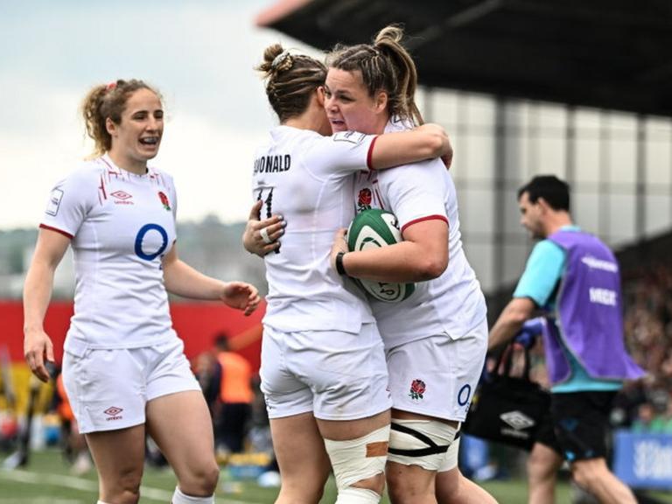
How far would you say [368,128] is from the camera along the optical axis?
10.6 m

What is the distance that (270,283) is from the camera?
10882mm

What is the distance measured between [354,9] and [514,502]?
3482 centimetres

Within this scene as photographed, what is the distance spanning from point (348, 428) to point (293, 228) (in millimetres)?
742

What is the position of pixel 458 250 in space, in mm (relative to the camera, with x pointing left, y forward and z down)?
(-440, 11105, -5)

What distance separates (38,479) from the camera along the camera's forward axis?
35977 mm

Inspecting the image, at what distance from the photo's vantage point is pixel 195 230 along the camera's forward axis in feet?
253

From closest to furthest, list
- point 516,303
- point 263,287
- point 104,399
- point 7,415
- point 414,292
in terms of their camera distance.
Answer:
point 414,292 < point 104,399 < point 516,303 < point 7,415 < point 263,287

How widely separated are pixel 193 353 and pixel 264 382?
61.0 metres

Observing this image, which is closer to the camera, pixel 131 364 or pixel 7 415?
pixel 131 364

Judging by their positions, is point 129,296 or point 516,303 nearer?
point 129,296

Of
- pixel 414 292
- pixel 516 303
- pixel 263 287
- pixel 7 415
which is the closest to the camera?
pixel 414 292

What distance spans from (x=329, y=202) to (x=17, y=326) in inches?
2519

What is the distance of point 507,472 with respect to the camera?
40.9m

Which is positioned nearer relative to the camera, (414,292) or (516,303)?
(414,292)

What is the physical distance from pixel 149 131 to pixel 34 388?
38098 mm

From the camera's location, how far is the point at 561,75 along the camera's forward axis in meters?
72.2

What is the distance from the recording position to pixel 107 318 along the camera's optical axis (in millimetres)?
12822

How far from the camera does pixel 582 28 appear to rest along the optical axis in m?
65.5

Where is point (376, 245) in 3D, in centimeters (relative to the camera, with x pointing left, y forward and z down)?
(-13, 1024, -2)

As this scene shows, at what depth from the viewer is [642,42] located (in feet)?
223

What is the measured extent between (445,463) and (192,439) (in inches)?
68.7

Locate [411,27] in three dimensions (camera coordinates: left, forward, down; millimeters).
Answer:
(-1529, 62668, -4533)
